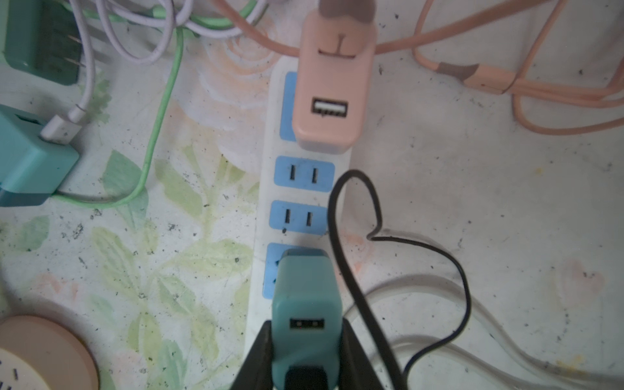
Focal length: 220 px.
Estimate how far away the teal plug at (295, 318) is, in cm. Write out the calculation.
Actual size ~ 2.5 cm
Edges: (271, 319), (342, 318)
Size in the image = sqrt((342 - 271)**2 + (319 - 318)**2) = 71 px
Depth = focal length * actual size / size in the image = 220 * 2.5 / 71 = 7.7 cm
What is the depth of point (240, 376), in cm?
6.4
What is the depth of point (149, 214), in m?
0.160
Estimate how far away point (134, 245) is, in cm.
16.3
